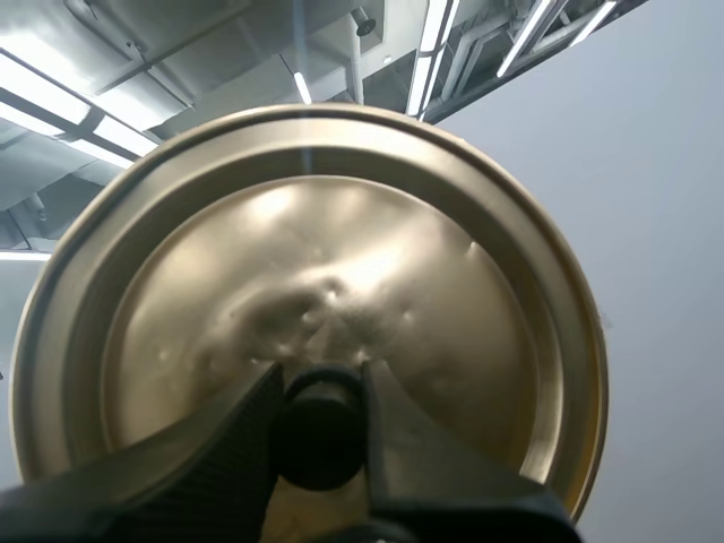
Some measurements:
the surface at (526, 123) camera depth	0.424 m.
the lid at pixel (339, 261) observed depth	0.145 m.
the surface at (655, 397) observed depth	0.435 m.
Euclidean the surface at (656, 76)–the lid at pixel (339, 261)	0.439 m.
